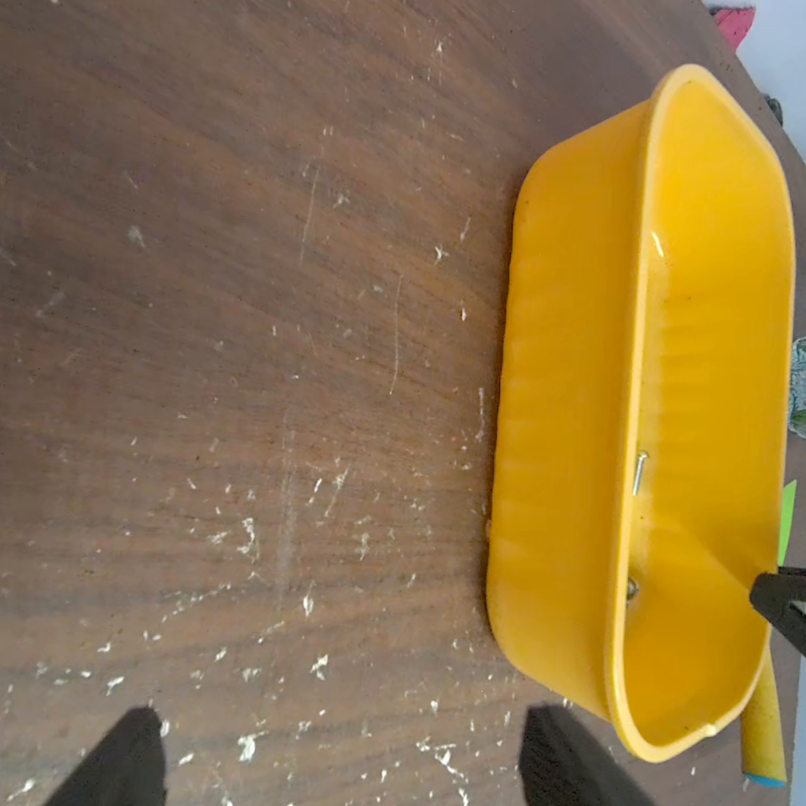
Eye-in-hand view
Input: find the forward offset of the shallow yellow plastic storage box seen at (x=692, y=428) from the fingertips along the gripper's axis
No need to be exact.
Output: 21 centimetres.
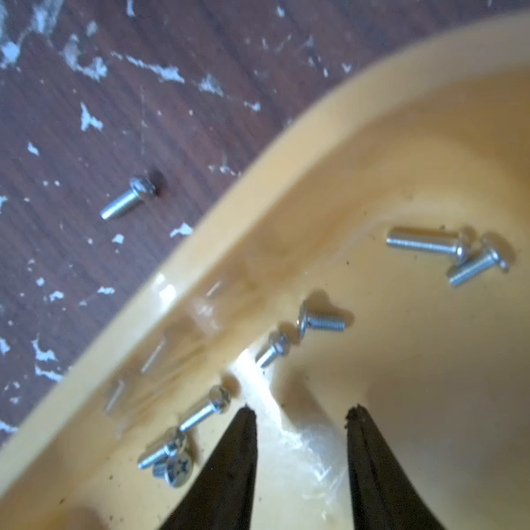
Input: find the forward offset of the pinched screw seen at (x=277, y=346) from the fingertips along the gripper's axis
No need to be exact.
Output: 2 centimetres.
